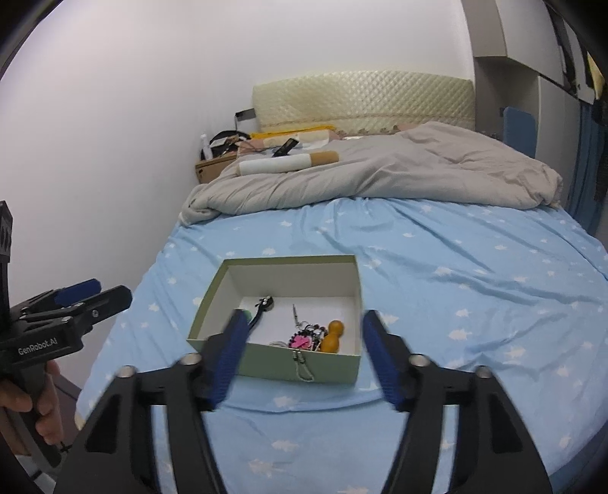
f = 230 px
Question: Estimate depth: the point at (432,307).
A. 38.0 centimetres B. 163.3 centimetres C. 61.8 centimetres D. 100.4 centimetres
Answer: A.

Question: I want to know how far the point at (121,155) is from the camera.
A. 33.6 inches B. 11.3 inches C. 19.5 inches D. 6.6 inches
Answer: A.

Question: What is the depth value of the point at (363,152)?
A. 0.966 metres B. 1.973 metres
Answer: A.

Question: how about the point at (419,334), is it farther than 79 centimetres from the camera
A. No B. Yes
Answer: A.

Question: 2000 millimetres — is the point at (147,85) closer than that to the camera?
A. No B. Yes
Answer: B.

